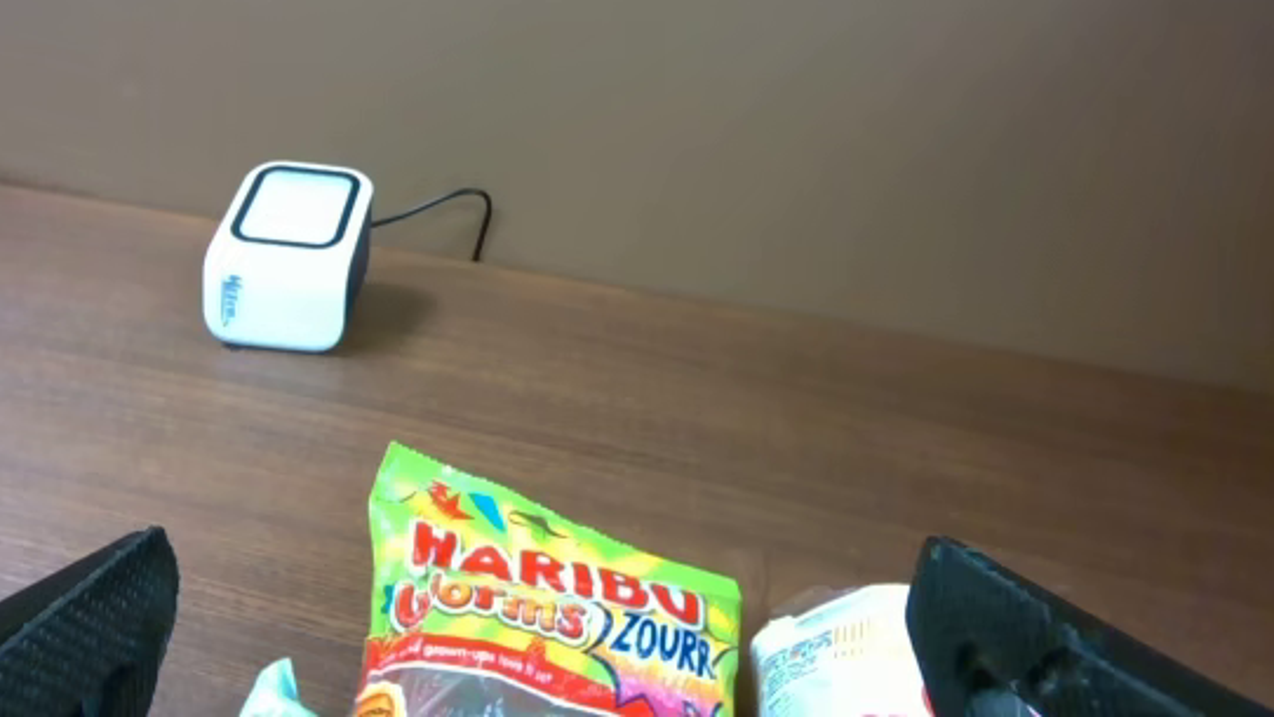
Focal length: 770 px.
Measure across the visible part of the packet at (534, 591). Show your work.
Actual size ≈ 13.0 cm
Endpoints: (374, 580), (739, 606)
Size in pixels = √((739 − 374)² + (606 − 580)²) = 366 px
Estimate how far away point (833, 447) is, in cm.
46.0
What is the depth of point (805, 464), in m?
0.442
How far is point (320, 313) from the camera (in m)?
0.481
